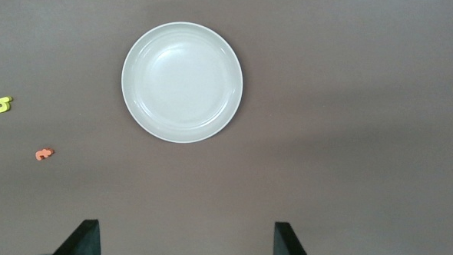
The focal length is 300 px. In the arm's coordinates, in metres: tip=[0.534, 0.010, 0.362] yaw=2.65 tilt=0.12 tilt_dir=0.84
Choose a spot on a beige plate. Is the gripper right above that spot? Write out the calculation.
Beige plate: at (181, 83)
Where the gripper would land: (206, 107)
Offset right in the picture ≈ -0.042 m
Offset up in the picture ≈ 0.042 m
Picture right, in the arm's axes = (cos(yaw), sin(yaw)) = (cos(2.65), sin(2.65)) = (-0.882, 0.472)
Picture up, in the arm's axes = (-sin(yaw), cos(yaw)) = (-0.472, -0.882)
Move = offset right · picture right + offset up · picture up = -0.042 · (-0.882, 0.472) + 0.042 · (-0.472, -0.882) = (0.017, -0.057) m
Target = tip + move = (0.534, 0.010) + (0.017, -0.057) = (0.551, -0.047) m
Distance to move = √(0.017² + (-0.057)²) = 0.059 m
Lined up (within 0.02 m)? 0.059 ≥ 0.02, so no
